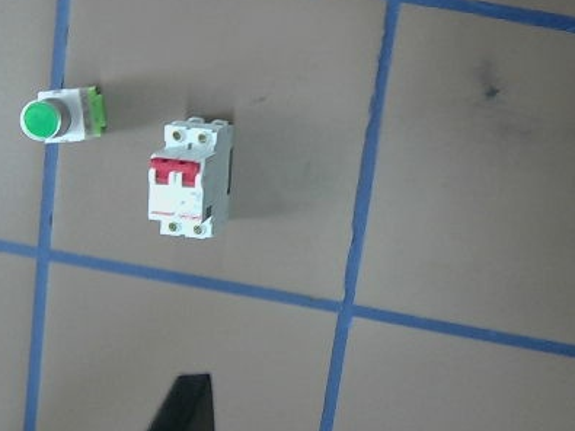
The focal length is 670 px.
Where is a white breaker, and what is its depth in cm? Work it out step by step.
Pixel: (189, 174)
Edge pixels: (186, 236), (193, 118)
Size in pixels = sqrt((193 - 186)^2 + (236 - 118)^2) = 118 px
Physical size: about 8.1 cm
Depth = focal length * physical size / size in pixels = 670 * 8.1 / 118 = 46.0 cm
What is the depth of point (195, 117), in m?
0.496
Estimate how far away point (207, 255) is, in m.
0.511
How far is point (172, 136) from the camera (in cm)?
45.6
